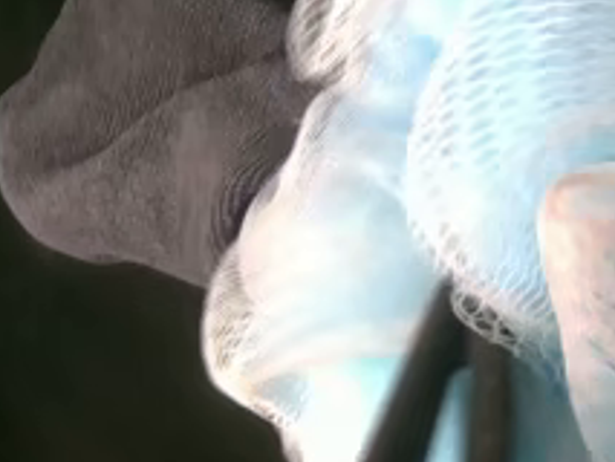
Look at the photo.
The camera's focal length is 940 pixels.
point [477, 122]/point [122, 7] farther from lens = point [122, 7]
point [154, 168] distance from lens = 0.228 m
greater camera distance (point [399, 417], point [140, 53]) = point [140, 53]
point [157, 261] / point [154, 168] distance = 0.022 m
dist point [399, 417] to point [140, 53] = 0.155 m
